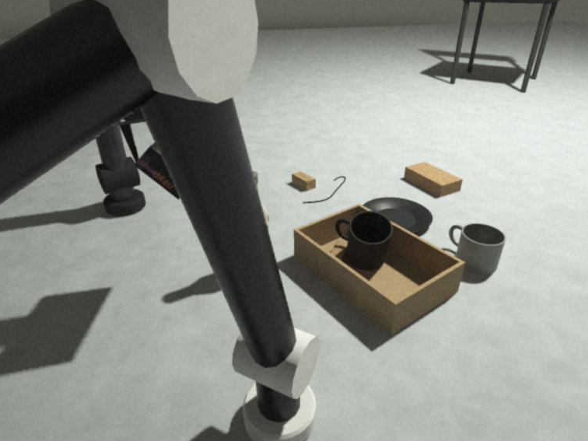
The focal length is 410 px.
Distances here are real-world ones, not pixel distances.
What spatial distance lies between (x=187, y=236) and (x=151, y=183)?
1.190 feet

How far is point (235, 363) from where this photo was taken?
52.3 centimetres

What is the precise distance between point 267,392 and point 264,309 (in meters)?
0.183

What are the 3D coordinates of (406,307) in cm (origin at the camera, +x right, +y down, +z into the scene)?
(20.1, 15.6, 73.2)

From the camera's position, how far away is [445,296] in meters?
0.814

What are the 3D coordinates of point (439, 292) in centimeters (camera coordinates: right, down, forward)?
(28.0, 14.0, 78.8)

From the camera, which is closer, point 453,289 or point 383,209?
point 453,289

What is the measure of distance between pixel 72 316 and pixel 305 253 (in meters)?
0.480

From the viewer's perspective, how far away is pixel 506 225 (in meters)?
1.058

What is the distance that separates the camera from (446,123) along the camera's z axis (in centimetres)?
177.4

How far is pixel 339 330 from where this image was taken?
0.755 meters

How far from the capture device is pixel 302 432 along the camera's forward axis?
0.559 meters

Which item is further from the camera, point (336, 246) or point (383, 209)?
point (383, 209)

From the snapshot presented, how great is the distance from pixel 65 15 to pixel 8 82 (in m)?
0.046

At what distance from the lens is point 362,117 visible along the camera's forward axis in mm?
1854

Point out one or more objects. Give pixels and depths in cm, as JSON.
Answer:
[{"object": "box", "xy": [432, 179], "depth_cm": 120.7}, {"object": "plate", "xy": [402, 212], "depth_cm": 111.0}, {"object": "mug", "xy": [367, 232], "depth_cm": 93.2}]

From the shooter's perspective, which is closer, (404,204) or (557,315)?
(557,315)

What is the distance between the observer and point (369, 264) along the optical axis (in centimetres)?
88.0
